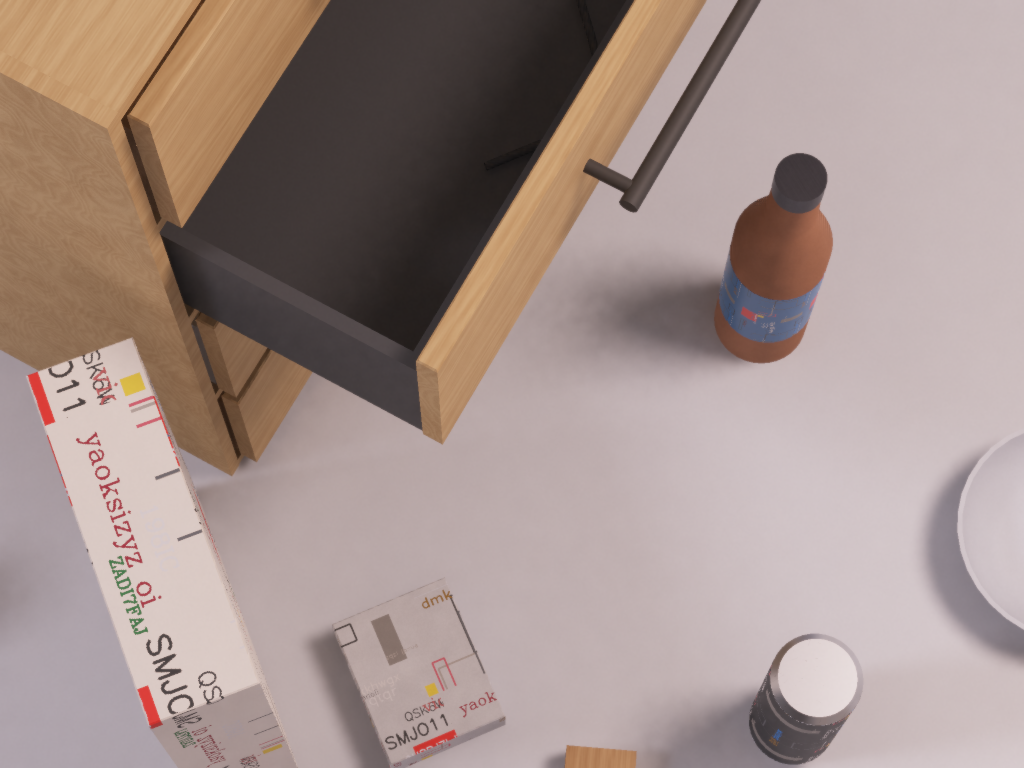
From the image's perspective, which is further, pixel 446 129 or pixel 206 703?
pixel 446 129

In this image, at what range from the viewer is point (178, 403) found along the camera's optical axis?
146.0cm

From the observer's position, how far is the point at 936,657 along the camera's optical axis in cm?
152.7

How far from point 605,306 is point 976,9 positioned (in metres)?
0.34

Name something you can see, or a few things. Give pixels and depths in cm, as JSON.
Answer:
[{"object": "box", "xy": [419, 674], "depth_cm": 149.4}]

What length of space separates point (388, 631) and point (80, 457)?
0.30 meters

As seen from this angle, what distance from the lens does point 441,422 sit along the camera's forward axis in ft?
4.12

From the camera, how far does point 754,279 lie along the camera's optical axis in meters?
1.46

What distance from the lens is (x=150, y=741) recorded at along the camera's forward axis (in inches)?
59.36

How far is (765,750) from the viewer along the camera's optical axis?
4.898ft

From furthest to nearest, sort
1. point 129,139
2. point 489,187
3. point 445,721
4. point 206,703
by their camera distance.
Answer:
point 445,721, point 489,187, point 206,703, point 129,139

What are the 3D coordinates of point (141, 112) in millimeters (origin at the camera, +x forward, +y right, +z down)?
(1081, -164, -120)

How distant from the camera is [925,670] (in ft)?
5.00

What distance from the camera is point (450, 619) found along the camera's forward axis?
4.937 ft

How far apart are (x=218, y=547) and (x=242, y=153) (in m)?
0.31

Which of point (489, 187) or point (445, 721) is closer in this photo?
point (489, 187)

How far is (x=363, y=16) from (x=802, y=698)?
17.94 inches

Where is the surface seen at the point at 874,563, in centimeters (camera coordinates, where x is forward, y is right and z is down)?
(154.7, 22.9, 11.3)
